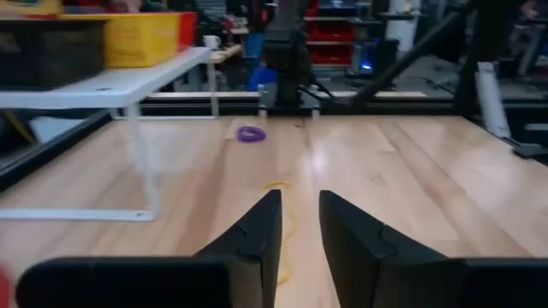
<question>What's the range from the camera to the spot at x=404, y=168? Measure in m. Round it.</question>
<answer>0.38m</answer>
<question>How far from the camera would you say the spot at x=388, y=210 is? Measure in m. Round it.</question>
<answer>0.31m</answer>
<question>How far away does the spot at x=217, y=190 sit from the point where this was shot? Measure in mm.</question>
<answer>344mm</answer>
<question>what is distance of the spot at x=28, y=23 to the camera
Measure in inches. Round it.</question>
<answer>8in</answer>
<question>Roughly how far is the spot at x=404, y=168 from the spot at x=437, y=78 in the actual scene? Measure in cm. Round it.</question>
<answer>374cm</answer>
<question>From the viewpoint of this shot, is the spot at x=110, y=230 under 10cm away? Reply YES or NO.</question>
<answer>NO</answer>
